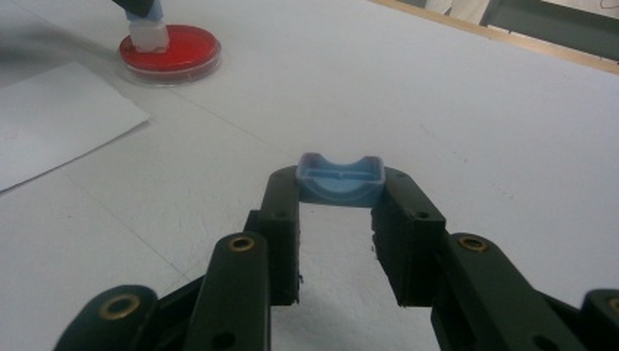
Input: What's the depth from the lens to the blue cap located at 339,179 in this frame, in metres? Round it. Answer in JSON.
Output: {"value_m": 0.08}
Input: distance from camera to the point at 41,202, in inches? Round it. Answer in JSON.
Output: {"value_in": 6}
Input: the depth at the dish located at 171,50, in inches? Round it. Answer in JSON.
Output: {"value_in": 10}
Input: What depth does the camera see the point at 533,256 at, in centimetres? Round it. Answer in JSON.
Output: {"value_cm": 16}
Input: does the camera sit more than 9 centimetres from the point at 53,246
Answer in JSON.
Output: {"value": true}
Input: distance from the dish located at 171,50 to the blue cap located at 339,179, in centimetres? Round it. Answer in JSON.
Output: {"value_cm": 23}
